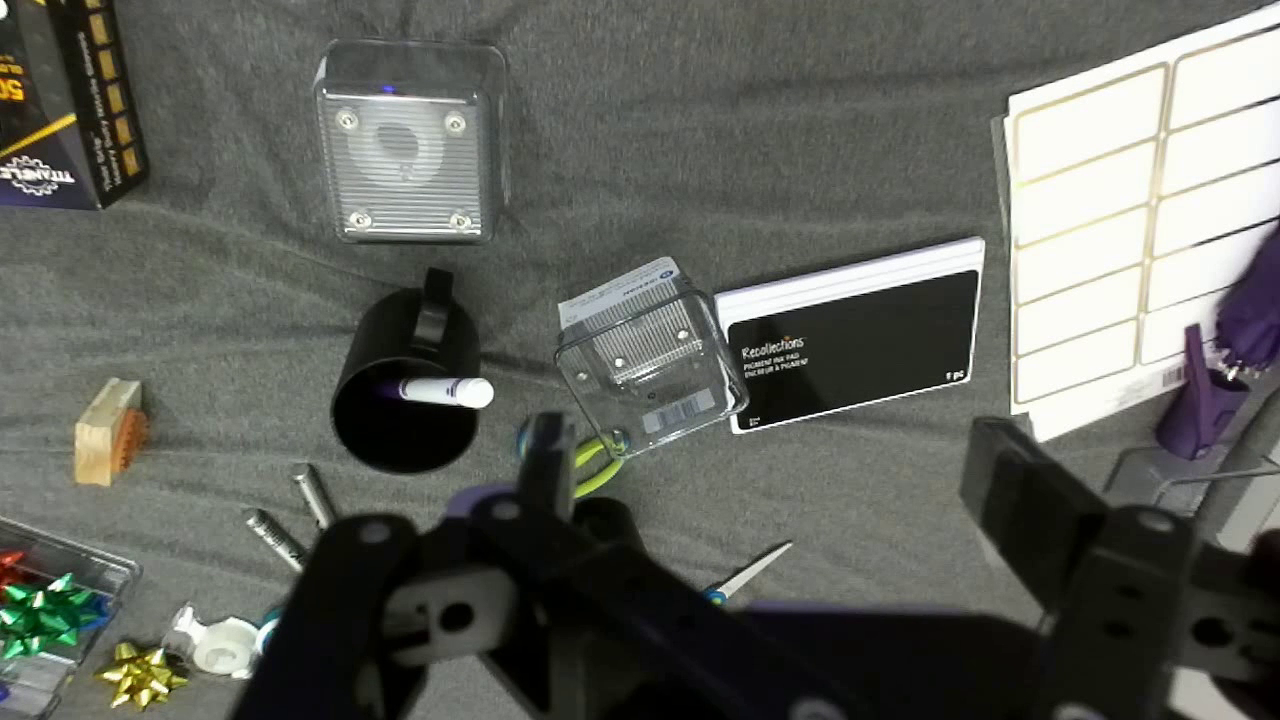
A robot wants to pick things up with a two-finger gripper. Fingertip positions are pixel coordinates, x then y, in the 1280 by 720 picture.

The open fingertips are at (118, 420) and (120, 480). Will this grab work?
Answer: No

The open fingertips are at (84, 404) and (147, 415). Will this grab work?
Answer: Yes

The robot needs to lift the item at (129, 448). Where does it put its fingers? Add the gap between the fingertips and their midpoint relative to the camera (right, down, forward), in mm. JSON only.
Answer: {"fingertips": [[68, 422], [164, 438]], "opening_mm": 59, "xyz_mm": [-364, 46, 512]}

